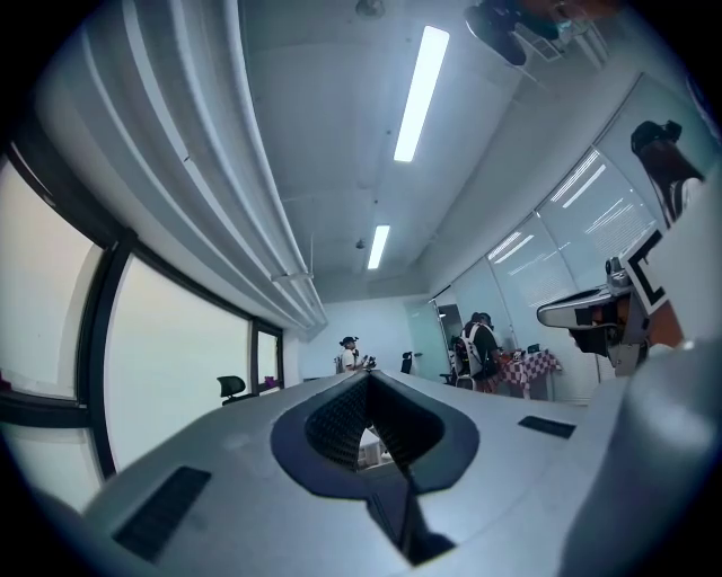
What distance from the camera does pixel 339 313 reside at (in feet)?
12.570

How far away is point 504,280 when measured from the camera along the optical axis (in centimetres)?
211.6

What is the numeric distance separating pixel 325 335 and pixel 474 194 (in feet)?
12.681

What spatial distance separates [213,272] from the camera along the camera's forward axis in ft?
2.984

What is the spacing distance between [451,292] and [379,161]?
3.048m

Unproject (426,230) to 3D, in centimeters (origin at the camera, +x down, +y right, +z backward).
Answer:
(-114.7, 124.6, -319.0)

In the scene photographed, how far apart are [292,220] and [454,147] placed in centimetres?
246.1

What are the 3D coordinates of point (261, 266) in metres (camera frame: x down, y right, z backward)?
(-0.187, -0.903, -1.353)

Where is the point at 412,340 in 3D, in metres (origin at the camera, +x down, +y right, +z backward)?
(1.204, 1.082, -3.683)

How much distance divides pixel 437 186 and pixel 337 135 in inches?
62.59

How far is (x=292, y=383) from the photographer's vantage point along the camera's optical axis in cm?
242.8

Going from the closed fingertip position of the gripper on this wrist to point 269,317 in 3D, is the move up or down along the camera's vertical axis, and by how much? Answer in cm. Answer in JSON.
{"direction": "down", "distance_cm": 32.6}

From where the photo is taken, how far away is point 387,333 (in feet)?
12.191

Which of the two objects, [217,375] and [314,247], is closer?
[217,375]

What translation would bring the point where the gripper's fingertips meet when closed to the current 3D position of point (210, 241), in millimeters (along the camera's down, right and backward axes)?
(-351, -1000, -748)

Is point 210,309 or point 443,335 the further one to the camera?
point 443,335

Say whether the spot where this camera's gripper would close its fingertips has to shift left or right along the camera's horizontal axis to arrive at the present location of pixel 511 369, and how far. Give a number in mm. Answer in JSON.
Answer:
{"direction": "right", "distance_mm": 1629}

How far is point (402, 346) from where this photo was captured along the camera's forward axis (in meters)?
3.610

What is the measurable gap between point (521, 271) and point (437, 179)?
1.749 meters

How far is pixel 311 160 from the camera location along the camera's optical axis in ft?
5.338

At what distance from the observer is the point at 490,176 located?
1840 millimetres

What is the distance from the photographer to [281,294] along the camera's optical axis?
1997 mm

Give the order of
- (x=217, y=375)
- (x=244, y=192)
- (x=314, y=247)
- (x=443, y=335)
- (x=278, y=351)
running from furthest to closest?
(x=443, y=335), (x=314, y=247), (x=278, y=351), (x=217, y=375), (x=244, y=192)

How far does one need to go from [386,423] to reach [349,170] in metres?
2.340

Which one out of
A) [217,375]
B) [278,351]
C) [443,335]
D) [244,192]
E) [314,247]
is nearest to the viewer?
[244,192]

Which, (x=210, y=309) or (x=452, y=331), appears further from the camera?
(x=452, y=331)

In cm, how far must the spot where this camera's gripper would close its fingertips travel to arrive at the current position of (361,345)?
363.3
